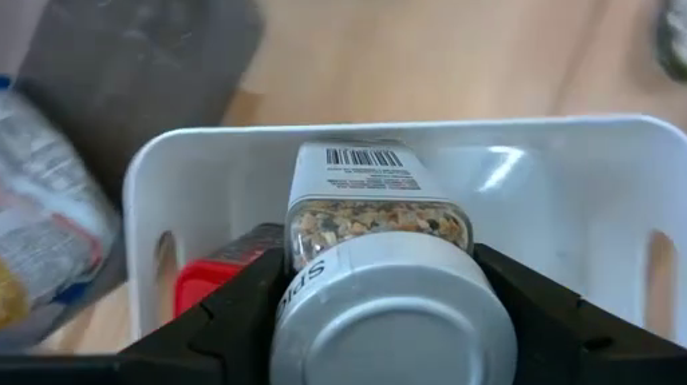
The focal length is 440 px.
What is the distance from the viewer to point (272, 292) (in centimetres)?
8.6

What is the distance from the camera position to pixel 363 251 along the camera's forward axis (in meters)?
0.07

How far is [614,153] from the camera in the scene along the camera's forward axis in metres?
0.20

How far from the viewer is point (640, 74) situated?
205 mm

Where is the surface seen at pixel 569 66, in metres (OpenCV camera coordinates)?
(0.109, -0.061, 0.209)

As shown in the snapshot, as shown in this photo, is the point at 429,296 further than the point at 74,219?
No

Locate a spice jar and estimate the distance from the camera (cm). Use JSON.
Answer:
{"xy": [370, 217], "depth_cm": 9.3}

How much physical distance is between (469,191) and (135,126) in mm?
184

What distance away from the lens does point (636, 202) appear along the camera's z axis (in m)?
0.21

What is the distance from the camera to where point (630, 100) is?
20.6 cm

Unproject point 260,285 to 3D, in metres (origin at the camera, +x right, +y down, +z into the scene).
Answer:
(-0.016, 0.018, 0.082)

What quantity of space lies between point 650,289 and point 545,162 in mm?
79

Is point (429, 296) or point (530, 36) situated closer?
point (429, 296)

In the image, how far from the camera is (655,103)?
0.673 ft

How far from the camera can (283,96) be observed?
0.750 ft

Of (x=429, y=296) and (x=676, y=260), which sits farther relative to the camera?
(x=676, y=260)

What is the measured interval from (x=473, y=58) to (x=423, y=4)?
36 millimetres

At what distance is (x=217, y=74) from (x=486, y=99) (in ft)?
0.46
